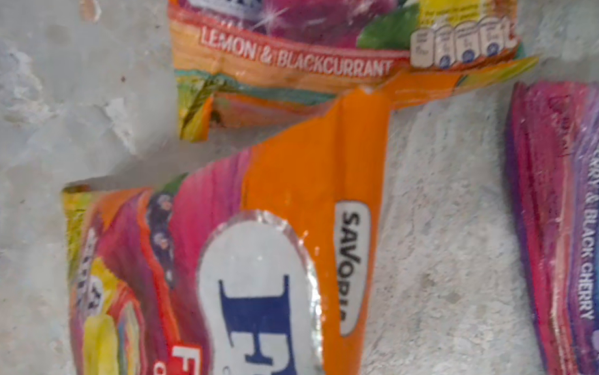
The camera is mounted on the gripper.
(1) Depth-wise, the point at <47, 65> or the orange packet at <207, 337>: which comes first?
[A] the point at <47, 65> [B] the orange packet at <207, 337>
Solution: B
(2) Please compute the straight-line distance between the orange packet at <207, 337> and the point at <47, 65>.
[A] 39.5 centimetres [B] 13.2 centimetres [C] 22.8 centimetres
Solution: B
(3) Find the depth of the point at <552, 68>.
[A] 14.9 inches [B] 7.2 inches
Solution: B
